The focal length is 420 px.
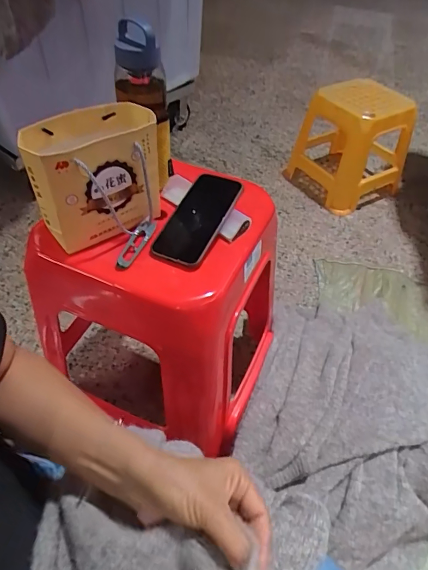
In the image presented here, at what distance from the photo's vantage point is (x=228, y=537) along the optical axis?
0.31 m

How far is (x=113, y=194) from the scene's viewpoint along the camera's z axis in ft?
1.79

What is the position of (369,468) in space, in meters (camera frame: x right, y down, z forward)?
(0.274, 0.322, 0.738)

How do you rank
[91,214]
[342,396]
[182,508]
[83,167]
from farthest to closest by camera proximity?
[342,396] → [91,214] → [83,167] → [182,508]

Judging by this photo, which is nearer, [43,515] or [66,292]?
[43,515]

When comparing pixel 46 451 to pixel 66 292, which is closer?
pixel 46 451

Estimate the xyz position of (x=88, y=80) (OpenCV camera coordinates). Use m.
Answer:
(-0.342, -0.559, 1.144)

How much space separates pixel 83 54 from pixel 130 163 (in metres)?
0.78

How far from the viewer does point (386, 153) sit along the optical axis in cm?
141.6

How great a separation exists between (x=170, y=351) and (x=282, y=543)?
0.843ft

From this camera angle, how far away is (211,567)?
0.32 metres

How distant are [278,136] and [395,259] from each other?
721 mm

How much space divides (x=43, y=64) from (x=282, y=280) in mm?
852

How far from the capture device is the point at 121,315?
56.9 cm

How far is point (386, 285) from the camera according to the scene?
115.1 centimetres

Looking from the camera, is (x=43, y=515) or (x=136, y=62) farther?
(x=136, y=62)

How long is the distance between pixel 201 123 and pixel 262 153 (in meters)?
0.28

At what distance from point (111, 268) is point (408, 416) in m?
0.59

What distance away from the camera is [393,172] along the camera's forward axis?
137.8 cm

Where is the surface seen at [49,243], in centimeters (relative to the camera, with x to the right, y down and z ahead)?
(-22.5, -5.6, 57.3)

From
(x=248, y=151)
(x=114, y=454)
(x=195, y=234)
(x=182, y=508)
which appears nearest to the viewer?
(x=182, y=508)

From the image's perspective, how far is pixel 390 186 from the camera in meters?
1.39

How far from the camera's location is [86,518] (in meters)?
0.37
